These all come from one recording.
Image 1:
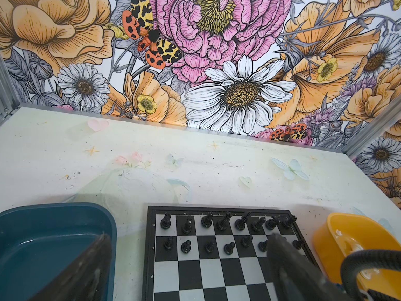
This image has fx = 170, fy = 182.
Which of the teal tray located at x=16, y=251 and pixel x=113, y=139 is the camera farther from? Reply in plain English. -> Of the teal tray located at x=16, y=251 and pixel x=113, y=139, the one farther from the camera is pixel x=113, y=139.
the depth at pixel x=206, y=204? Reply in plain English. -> The range from the camera to pixel x=206, y=204 is 0.391 m.
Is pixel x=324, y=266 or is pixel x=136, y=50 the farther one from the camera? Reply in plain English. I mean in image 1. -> Of the pair pixel x=324, y=266 and pixel x=136, y=50, the one farther out is pixel x=136, y=50.
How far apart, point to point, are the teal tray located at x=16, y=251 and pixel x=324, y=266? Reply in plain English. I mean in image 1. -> The distance separating the teal tray located at x=16, y=251 and pixel x=324, y=266 is roughly 0.507 m.
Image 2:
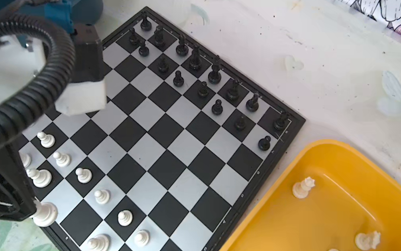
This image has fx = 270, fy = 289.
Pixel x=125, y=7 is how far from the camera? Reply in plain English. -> The estimated depth of pixel x=125, y=7 from the camera is 0.484 m.
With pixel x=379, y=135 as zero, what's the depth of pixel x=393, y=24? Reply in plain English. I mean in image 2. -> The depth gap between pixel x=379, y=135 and the farther pixel x=393, y=24 is 0.108 m.
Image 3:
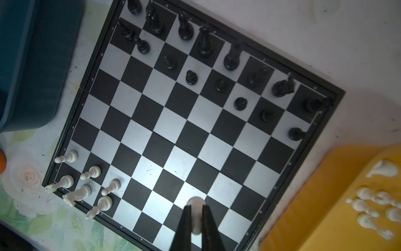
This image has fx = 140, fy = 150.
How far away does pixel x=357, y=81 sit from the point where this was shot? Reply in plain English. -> The range from the camera to pixel x=357, y=81 is 0.188 m.
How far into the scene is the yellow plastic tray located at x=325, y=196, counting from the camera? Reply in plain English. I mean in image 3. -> The camera sees the yellow plastic tray located at x=325, y=196 at a depth of 0.152 m.
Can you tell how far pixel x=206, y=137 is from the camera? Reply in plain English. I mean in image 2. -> The distance from the camera to pixel x=206, y=137 is 0.362 m.
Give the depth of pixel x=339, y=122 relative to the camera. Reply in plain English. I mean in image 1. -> The distance between the lens and pixel x=339, y=122 is 0.688 m.
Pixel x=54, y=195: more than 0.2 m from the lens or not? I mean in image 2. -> Yes
